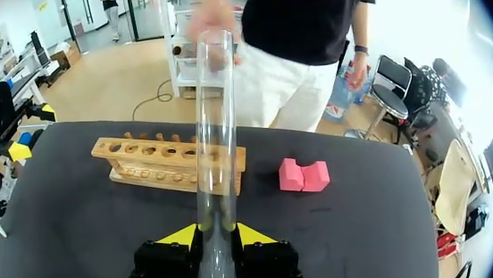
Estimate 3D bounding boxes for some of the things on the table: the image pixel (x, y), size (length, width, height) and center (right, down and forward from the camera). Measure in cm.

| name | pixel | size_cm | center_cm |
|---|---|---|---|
| pink block | [291, 176] | [4.1, 3.7, 3.9] | [7.6, 6.4, 31.4] |
| pink block | [316, 176] | [4.2, 4.0, 4.1] | [12.0, 6.7, 31.7] |

